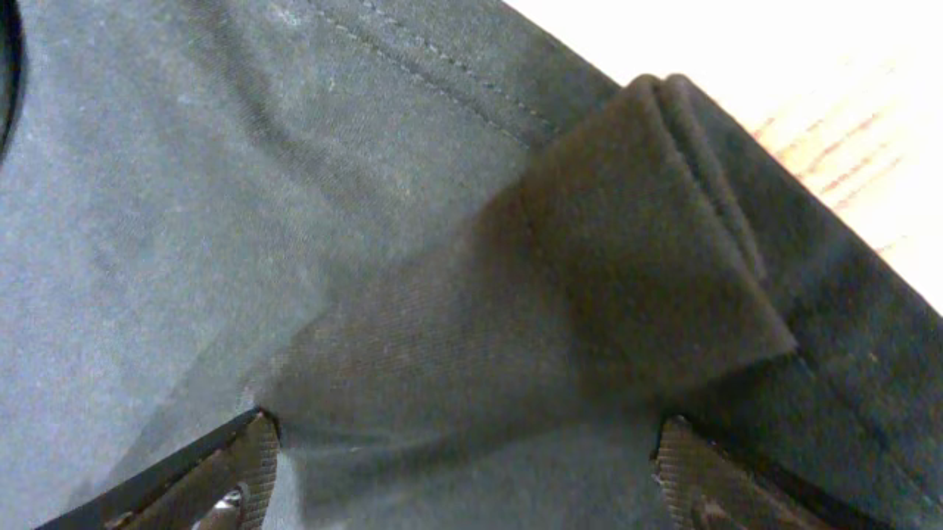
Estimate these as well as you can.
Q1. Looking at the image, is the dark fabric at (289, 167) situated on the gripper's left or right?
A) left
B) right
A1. A) left

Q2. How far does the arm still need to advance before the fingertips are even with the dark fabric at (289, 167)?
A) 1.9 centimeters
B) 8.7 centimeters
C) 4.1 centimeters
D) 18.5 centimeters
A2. C) 4.1 centimeters

